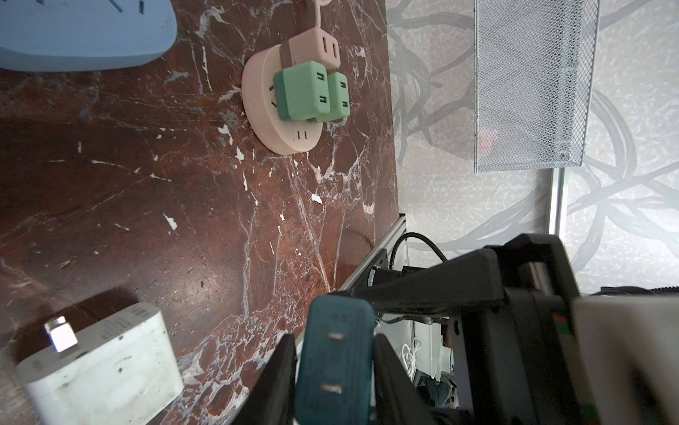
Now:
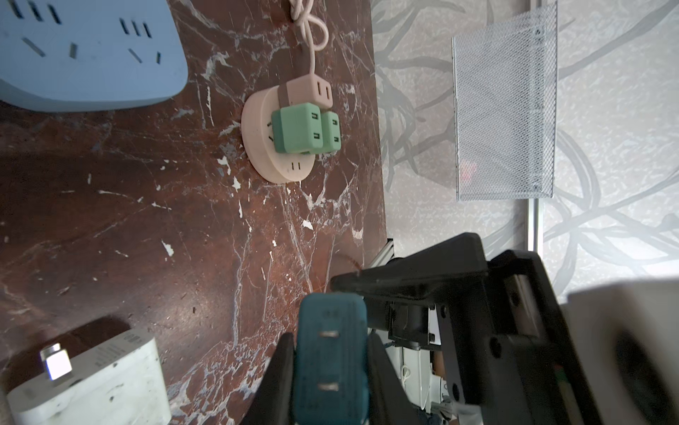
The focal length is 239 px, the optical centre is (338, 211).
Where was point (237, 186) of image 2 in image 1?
[240, 157]
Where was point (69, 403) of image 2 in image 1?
[76, 374]
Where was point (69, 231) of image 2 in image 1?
[64, 203]
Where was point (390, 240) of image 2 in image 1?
[403, 215]
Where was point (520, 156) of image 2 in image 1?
[547, 121]
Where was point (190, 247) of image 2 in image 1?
[194, 220]
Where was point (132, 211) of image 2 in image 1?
[130, 183]
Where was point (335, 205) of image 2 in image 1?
[345, 178]
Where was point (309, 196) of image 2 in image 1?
[317, 168]
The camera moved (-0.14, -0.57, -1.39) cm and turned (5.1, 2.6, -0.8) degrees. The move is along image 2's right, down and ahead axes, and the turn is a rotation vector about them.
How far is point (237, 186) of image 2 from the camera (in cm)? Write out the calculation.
Match in image 1: (240, 157)
Lens distortion: small
With the camera's turn undone = (240, 157) rotated by (-5.1, -2.6, 0.8) degrees = (229, 177)
Parallax in y = 177 − 186 = -9 px, too small to triangulate
Depth by eye ≈ 24.4 cm
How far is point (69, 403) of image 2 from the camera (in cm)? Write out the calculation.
Match in image 1: (76, 374)
Lens distortion: small, but non-square pixels can throw off triangulation
Depth by eye ≈ 11.6 cm
